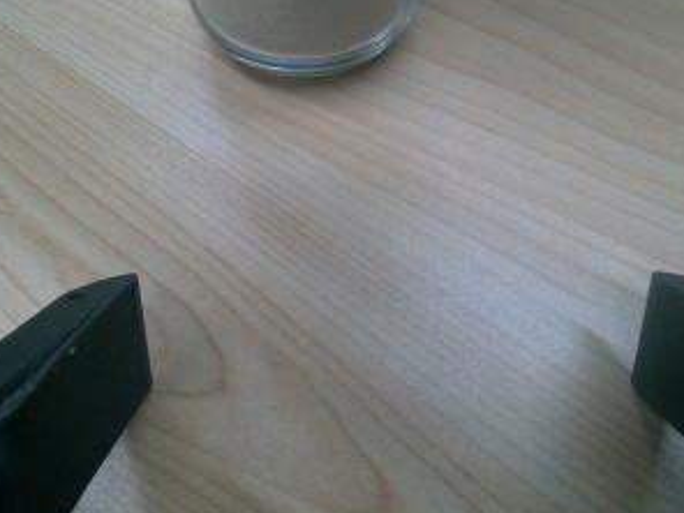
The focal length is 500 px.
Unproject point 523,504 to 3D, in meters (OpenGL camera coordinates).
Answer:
(0.029, -0.040, -0.080)

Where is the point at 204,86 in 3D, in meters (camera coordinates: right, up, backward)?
(-0.033, 0.040, -0.118)

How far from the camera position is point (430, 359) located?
0.090 m

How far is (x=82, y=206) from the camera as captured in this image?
10.3 cm

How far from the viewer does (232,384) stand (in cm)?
8.7

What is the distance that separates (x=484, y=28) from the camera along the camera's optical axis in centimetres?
12.8

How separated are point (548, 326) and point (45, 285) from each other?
9.5 cm

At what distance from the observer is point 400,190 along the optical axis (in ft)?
0.347

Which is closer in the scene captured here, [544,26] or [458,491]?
[458,491]

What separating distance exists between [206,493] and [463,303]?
5.5 centimetres

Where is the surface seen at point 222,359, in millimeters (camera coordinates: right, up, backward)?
(-21, -18, -89)

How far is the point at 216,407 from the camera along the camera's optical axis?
0.086 meters

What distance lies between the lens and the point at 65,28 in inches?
5.00

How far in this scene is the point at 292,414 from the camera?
0.085 metres

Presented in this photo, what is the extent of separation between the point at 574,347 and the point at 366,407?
3.9 centimetres

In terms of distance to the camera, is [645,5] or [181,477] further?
[645,5]

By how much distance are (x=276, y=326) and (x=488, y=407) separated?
0.040m

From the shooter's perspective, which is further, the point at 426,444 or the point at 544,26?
the point at 544,26

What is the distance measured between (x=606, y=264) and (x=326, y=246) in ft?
0.180

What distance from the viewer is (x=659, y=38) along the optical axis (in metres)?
0.127

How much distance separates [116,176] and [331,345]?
5.9 centimetres
